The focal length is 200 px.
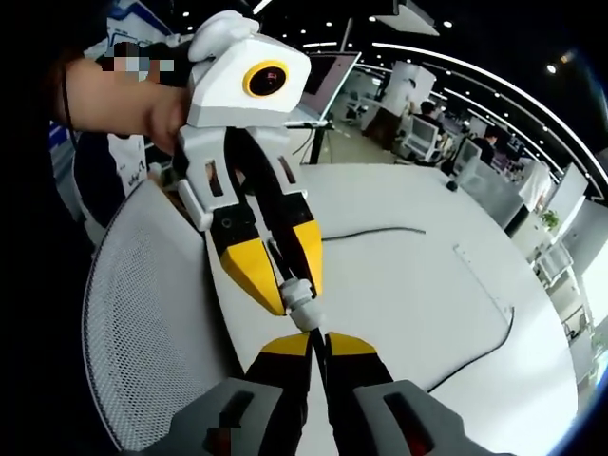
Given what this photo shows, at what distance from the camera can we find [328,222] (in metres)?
0.44

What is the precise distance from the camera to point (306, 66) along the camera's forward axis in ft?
0.32

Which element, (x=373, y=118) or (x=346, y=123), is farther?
(x=346, y=123)

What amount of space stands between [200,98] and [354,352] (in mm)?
156

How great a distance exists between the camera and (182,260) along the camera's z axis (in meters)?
0.27

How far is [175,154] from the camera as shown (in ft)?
0.37

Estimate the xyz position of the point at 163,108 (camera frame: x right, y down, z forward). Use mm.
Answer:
(-120, -103, 106)

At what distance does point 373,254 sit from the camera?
39.5 centimetres

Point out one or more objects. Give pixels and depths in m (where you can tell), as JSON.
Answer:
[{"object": "gland", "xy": [302, 299], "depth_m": 0.115}, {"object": "mesh chair seat", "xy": [153, 314]}]

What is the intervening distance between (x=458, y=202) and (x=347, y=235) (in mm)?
659

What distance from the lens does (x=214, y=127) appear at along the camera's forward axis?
0.371 feet

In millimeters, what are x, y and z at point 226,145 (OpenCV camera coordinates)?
(-61, -65, 126)

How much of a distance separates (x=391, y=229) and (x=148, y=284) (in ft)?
1.61

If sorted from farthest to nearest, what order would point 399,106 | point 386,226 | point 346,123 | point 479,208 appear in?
1. point 346,123
2. point 399,106
3. point 479,208
4. point 386,226

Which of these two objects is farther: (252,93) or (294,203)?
(294,203)

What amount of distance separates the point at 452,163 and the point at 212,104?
2.84 m

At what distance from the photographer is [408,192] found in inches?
24.86

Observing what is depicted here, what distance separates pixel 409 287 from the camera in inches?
13.81
